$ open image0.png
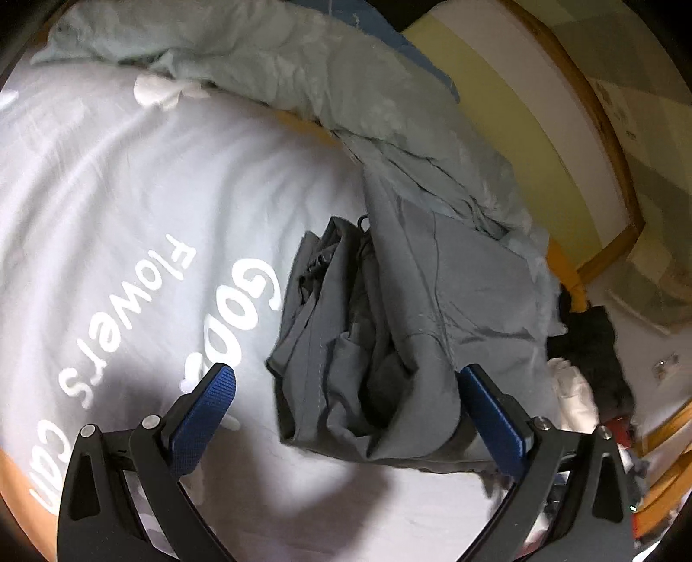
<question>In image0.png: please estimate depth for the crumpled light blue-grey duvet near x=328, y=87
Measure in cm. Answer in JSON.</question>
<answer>{"value_cm": 39.8}</answer>
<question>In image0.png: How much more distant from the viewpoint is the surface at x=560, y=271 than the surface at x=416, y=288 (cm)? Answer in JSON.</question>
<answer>{"value_cm": 78.2}</answer>
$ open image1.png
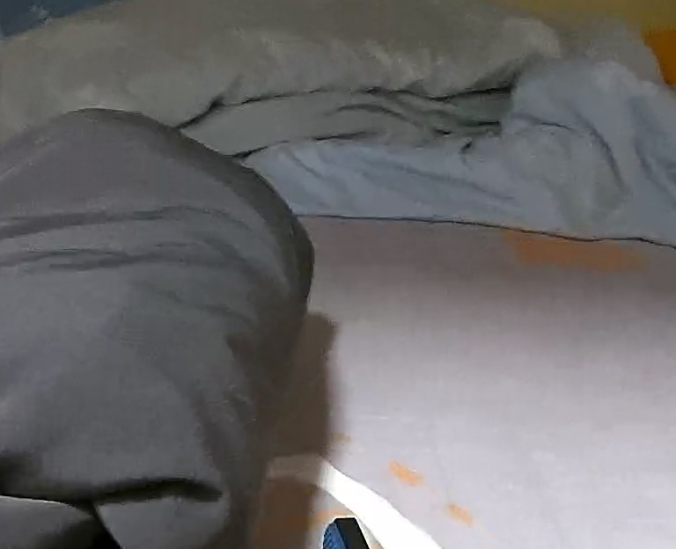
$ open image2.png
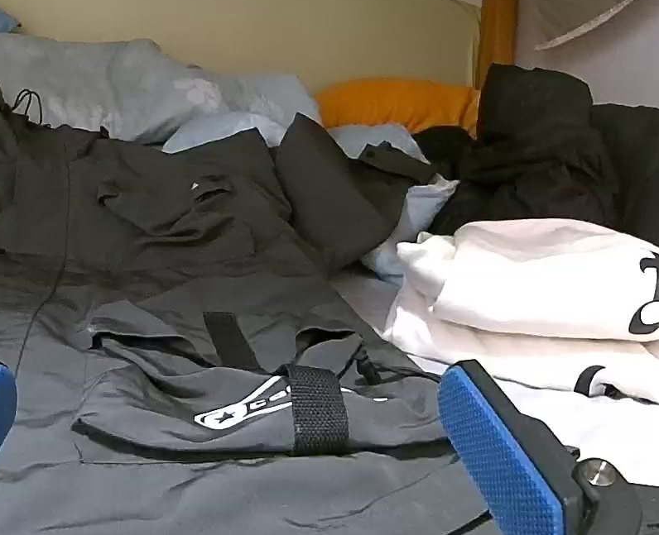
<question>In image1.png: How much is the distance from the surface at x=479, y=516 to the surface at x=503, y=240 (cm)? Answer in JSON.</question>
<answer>{"value_cm": 29.6}</answer>
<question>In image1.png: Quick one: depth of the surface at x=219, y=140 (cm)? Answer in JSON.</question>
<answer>{"value_cm": 60.2}</answer>
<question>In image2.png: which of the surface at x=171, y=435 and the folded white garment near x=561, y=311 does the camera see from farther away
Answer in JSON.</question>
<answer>{"value": "folded white garment near x=561, y=311"}</answer>
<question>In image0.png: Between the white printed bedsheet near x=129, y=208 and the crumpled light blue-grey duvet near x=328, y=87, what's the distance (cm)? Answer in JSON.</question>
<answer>{"value_cm": 44.9}</answer>
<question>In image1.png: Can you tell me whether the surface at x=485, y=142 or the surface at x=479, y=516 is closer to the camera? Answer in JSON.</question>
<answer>{"value": "surface at x=479, y=516"}</answer>
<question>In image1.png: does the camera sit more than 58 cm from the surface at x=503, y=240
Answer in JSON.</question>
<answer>{"value": false}</answer>
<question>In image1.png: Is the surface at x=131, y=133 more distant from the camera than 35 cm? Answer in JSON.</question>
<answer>{"value": false}</answer>
